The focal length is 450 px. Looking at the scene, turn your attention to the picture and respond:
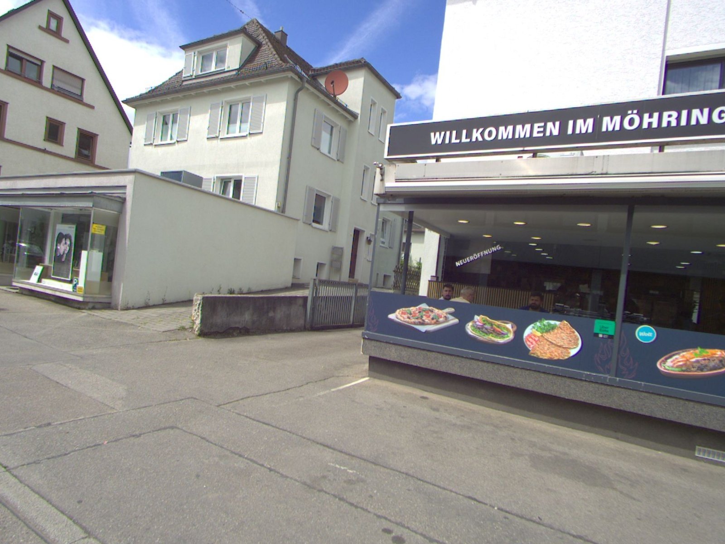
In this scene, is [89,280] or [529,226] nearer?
[529,226]

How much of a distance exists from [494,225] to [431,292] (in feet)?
5.88

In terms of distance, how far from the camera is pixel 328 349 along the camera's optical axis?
897 cm

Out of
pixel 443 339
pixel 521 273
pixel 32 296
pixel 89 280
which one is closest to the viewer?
pixel 443 339

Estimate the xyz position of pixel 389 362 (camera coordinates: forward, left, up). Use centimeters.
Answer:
(660, -39, -128)

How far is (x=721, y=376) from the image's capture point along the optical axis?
4751mm

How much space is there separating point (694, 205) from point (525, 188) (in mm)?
1664

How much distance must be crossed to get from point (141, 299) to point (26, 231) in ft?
17.8

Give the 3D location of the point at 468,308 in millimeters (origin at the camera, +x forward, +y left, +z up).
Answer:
(6012, -1392, -461)

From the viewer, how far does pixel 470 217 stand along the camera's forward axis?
23.7ft

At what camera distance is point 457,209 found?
20.3 ft

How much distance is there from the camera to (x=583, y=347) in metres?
5.36

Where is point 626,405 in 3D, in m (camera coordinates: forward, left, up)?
(5.07, -2.89, -1.41)

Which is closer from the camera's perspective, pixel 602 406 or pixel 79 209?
pixel 602 406

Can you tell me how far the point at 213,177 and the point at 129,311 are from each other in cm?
846

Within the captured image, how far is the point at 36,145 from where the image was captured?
21.2 metres

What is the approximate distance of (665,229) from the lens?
6.43 m

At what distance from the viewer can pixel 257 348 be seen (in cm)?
811

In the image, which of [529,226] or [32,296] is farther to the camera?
[32,296]

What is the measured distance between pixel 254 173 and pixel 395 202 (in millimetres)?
10699

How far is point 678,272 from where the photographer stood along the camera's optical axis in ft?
44.7

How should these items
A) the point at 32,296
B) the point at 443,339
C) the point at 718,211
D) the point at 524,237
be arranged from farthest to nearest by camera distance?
the point at 32,296 → the point at 524,237 → the point at 443,339 → the point at 718,211

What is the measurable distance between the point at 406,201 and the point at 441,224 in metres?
1.87
